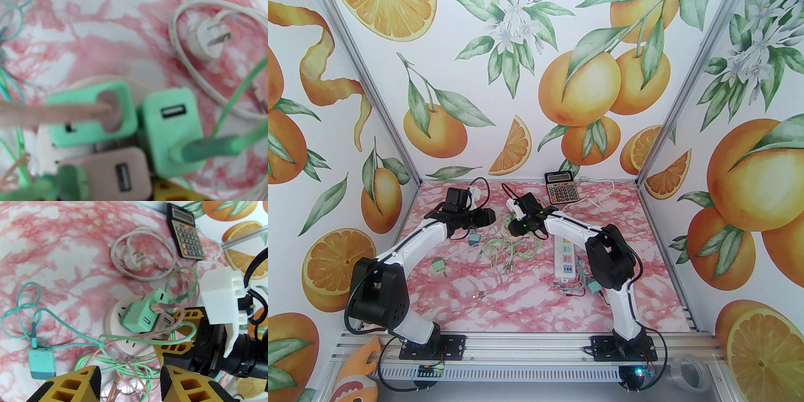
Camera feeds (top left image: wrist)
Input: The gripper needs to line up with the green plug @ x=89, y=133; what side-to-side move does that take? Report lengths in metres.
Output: About 0.010 m to the left.
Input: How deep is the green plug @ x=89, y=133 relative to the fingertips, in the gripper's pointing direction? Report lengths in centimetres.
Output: Roughly 0.7 cm.
